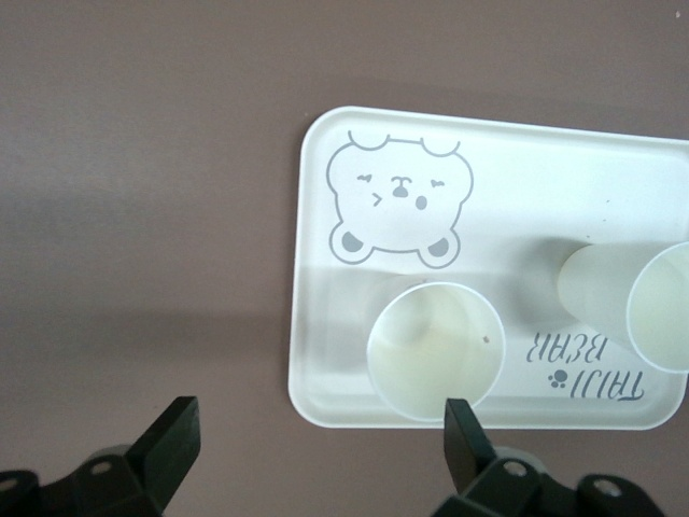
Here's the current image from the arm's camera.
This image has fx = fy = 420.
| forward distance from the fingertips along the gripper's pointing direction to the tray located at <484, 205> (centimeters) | 14.2 |
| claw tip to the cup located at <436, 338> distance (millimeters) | 159 |
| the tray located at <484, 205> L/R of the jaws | right |
